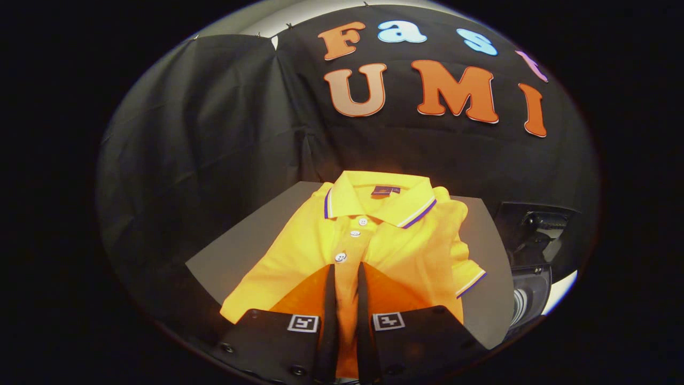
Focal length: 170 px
the spot at (x=355, y=74) depth from viewpoint (centimetres): 61.8
grey table pixel: (x=251, y=240)
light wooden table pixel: Not in frame.
the spot at (x=352, y=92) / the spot at (x=303, y=70) distance (centimetres): 37.0
